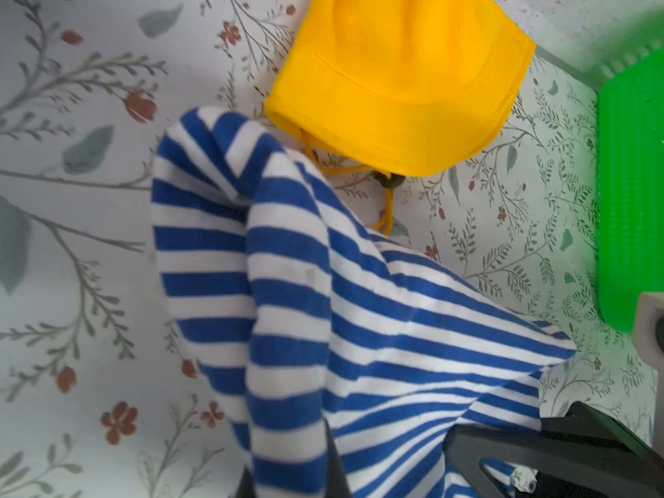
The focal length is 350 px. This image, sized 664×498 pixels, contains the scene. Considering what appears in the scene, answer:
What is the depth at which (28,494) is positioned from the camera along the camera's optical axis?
0.14 metres

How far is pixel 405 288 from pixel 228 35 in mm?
171

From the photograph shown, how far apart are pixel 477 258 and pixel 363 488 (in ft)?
0.70

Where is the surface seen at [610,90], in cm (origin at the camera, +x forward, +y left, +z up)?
(44.2, -33.1, 17.9)

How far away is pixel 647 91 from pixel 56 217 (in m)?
0.56

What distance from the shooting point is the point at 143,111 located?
0.17 metres

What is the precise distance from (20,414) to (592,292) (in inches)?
18.72

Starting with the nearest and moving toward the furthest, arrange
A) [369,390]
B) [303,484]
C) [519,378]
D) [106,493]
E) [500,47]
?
[303,484], [369,390], [106,493], [519,378], [500,47]

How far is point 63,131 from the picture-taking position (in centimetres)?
15.3

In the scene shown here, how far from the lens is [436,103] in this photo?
0.883ft

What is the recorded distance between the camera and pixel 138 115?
6.69 inches

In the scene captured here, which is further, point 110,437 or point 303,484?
point 110,437

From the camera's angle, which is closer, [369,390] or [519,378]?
[369,390]

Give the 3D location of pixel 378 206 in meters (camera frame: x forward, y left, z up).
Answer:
(0.246, -0.031, 0.028)

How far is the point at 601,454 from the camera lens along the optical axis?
0.16 meters

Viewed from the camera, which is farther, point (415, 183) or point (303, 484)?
point (415, 183)

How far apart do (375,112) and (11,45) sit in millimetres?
195

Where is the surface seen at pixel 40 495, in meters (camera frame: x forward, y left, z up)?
(0.141, 0.123, -0.097)

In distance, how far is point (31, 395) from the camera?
14.1 centimetres

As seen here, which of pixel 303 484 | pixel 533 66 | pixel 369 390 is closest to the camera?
pixel 303 484

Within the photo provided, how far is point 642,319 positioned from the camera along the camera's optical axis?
167 mm

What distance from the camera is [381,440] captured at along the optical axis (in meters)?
0.14

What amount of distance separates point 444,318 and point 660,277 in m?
0.34
